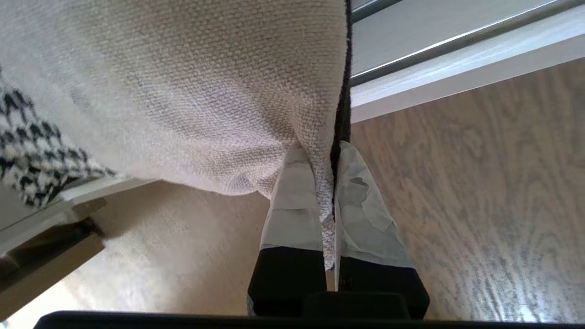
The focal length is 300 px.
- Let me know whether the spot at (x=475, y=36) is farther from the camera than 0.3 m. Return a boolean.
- false
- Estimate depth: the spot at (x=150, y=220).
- Close to 0.563 m.
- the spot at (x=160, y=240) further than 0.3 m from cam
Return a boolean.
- true
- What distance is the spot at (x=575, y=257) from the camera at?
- The spot at (x=575, y=257) sits about 0.276 m away.
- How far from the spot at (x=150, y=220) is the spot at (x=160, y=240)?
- Approximately 0.049 m.
